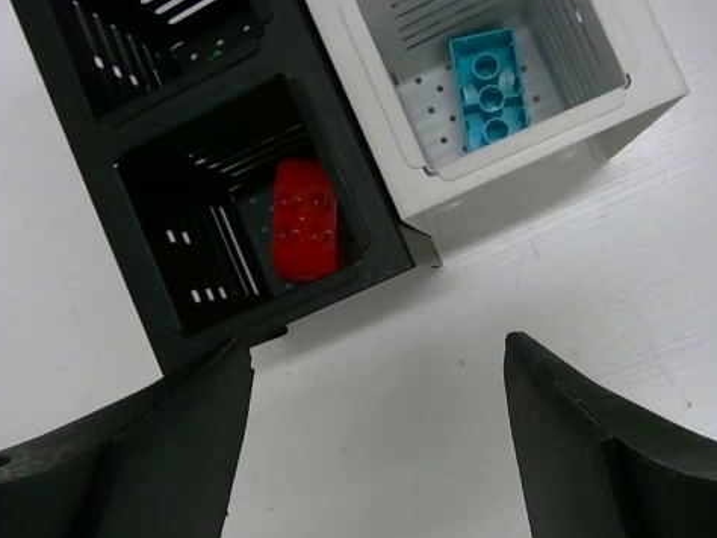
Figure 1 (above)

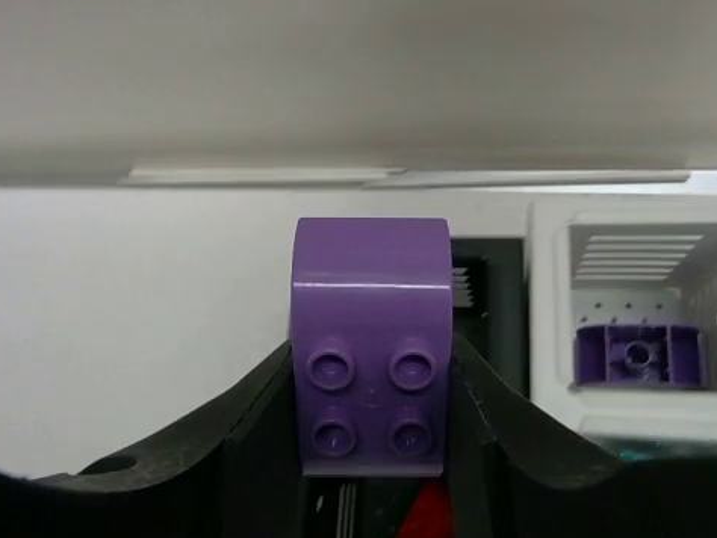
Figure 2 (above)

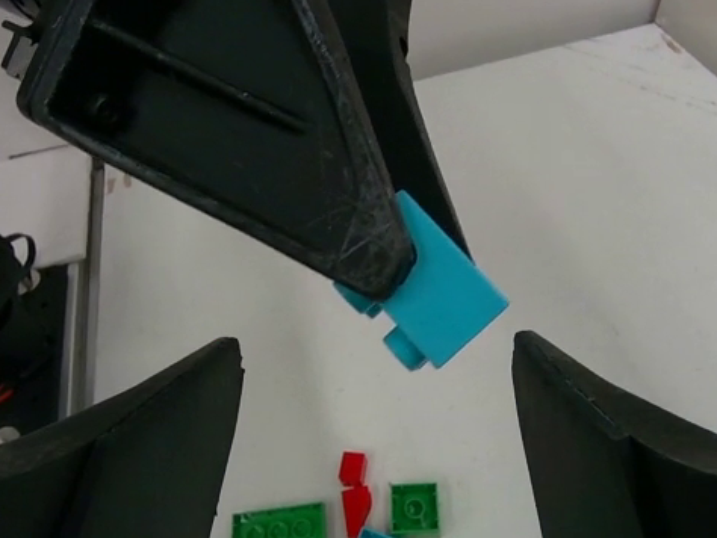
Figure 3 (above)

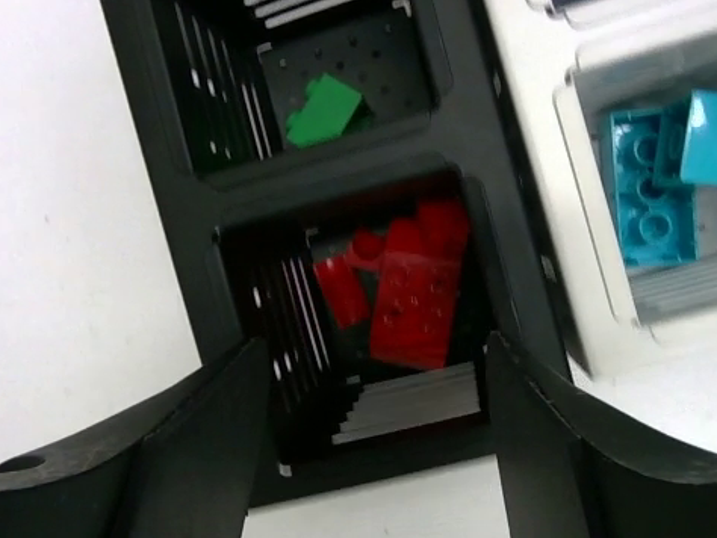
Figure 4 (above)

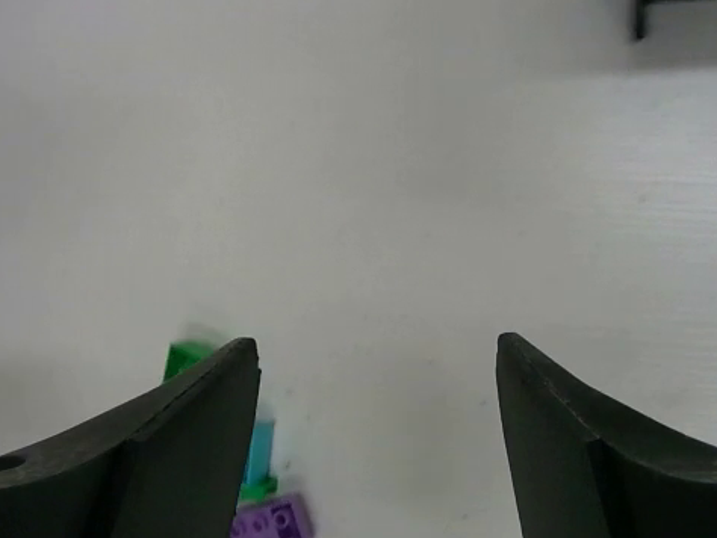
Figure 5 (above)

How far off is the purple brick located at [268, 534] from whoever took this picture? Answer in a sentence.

Along the camera's viewing axis, the purple brick located at [268, 534] is 34.7 cm out.

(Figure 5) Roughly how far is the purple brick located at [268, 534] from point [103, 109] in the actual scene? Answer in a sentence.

A string stretched from the purple brick located at [268, 534] to point [103, 109] would measure 29.8 cm.

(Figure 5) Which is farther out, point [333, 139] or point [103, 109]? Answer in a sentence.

Of the two, point [333, 139] and point [103, 109], the farther is point [103, 109].

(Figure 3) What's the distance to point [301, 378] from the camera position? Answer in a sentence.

The camera sees point [301, 378] at a depth of 48.8 cm.

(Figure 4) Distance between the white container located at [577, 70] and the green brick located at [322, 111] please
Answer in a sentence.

The white container located at [577, 70] and the green brick located at [322, 111] are 11.5 cm apart.

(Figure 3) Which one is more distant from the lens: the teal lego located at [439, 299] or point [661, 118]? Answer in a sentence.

Of the teal lego located at [439, 299] and point [661, 118], the one with the larger depth is point [661, 118].

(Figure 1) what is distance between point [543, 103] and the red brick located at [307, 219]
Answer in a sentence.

From point [543, 103] to the red brick located at [307, 219] it is 13.5 cm.

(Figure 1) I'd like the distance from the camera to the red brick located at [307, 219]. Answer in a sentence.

The red brick located at [307, 219] has a depth from the camera of 29.1 cm.

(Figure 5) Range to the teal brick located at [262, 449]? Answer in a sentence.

The teal brick located at [262, 449] is at a depth of 35.4 cm.

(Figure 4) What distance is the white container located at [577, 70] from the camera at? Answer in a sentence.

The depth of the white container located at [577, 70] is 16.1 cm.

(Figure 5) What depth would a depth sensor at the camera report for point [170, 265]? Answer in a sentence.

The depth of point [170, 265] is 39.7 cm.

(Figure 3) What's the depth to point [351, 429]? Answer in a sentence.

Along the camera's viewing axis, point [351, 429] is 45.4 cm out.

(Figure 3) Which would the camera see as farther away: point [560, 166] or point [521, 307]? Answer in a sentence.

In terms of distance to the camera, between point [560, 166] and point [521, 307] the larger belongs to point [560, 166].

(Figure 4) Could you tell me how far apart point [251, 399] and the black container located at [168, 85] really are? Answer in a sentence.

From point [251, 399] to the black container located at [168, 85] it is 10.2 cm.

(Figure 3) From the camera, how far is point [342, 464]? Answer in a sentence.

In camera coordinates, point [342, 464] has a depth of 42.5 cm.

